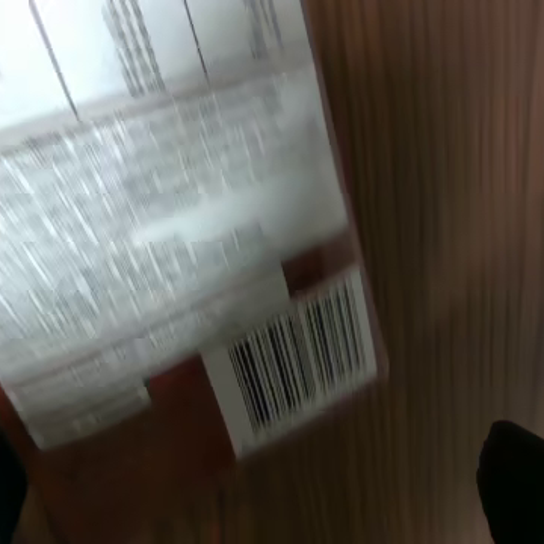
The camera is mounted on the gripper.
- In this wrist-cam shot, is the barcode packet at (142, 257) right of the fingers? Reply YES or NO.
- NO
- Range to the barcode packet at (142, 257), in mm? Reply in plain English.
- The camera is separated from the barcode packet at (142, 257) by 80 millimetres.
